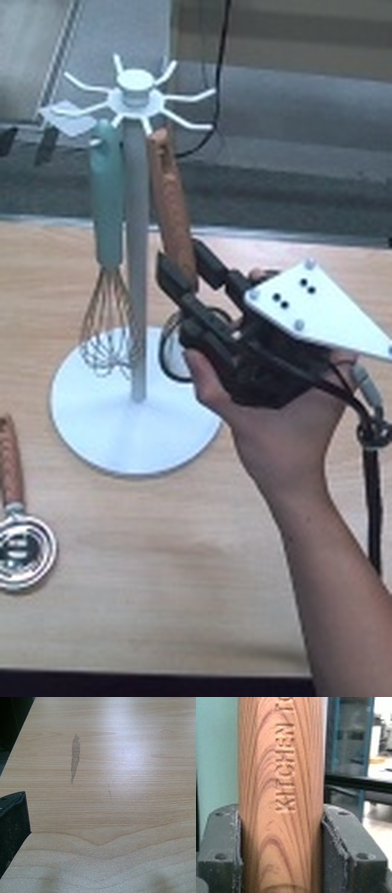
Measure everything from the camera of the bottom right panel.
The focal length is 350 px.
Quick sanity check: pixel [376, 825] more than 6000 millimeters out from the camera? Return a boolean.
false
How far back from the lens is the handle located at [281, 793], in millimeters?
Estimated at 93 millimeters.
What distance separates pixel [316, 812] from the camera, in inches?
Depth: 3.8 inches.
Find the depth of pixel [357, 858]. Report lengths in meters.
Pixel [357, 858] sits about 0.076 meters away.
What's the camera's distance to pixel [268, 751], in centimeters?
Estimated at 9.4 centimeters.
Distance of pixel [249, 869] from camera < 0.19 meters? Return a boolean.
true
